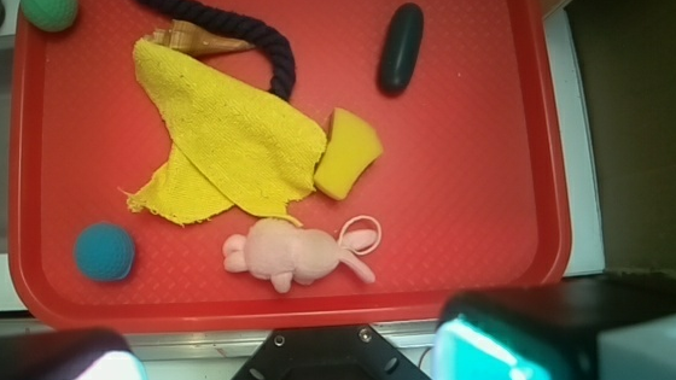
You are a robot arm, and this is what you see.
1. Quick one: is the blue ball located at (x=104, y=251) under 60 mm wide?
yes
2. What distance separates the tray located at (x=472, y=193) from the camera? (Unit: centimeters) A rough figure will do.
It's roughly 29 cm from the lens.
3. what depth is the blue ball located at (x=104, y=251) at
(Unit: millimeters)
Maybe 261 mm.
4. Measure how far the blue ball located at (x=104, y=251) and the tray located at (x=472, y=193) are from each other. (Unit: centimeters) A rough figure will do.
Roughly 26 cm in a straight line.
